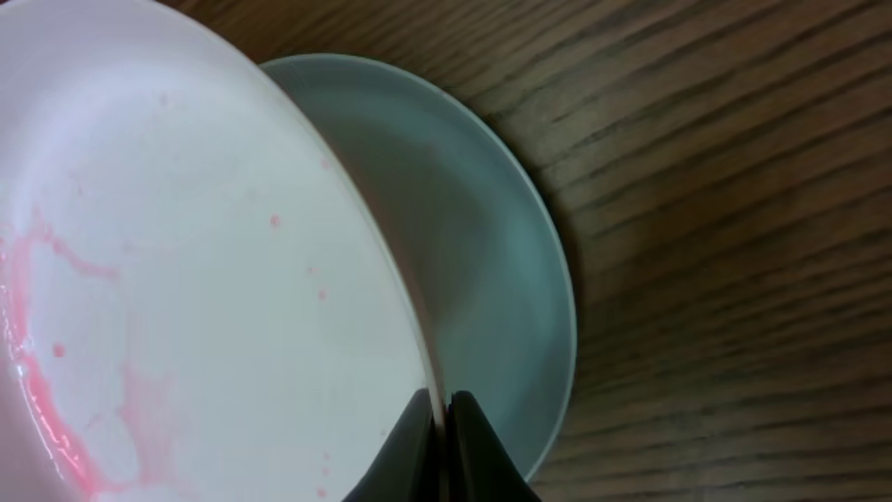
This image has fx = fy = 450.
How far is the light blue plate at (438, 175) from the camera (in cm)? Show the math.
Real size ≈ 14.8 cm
Edge pixels: (358, 57), (562, 418)
Apparent size = √((562 − 358)² + (418 − 57)²) = 415 px
Depth = focal length × real size / apparent size = 450 × 14.8 / 415 = 16.0 cm
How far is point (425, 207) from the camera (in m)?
0.16
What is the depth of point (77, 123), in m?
0.12
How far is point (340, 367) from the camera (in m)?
0.10
